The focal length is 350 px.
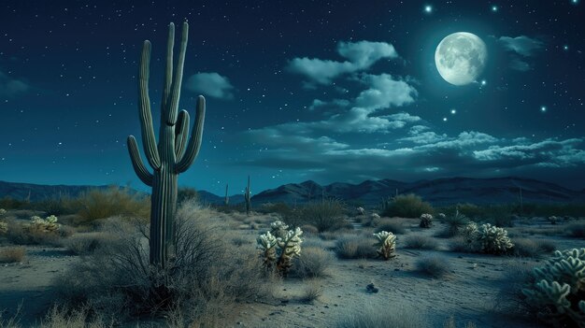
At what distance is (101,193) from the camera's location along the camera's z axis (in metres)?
16.4

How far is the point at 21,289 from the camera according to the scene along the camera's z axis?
22.1 feet

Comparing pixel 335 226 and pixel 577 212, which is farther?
pixel 577 212

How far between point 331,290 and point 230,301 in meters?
2.44

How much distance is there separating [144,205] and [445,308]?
1526cm

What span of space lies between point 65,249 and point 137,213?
18.4 feet

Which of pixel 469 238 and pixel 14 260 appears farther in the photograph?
pixel 469 238

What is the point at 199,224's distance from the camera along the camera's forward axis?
268 inches

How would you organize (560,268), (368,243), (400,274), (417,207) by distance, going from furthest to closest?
(417,207), (368,243), (400,274), (560,268)

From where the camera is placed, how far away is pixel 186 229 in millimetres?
6031

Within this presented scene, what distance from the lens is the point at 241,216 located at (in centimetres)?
2739

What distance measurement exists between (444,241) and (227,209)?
24.5 m

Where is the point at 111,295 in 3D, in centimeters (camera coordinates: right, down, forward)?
(-270, 197, 527)

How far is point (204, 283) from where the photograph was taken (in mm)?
5242

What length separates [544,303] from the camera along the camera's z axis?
4.61m

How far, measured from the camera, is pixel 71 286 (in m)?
5.59

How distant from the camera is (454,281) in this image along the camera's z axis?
7855 mm

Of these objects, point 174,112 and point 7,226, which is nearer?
point 174,112

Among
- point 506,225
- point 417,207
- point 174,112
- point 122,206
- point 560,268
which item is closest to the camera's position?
point 560,268

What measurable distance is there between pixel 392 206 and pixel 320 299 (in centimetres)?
2245

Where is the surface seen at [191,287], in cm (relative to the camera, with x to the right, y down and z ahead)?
(-152, 185, 528)

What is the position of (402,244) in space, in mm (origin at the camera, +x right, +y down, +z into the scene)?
(4148, 3036, 13328)

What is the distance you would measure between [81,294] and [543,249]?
13013 mm
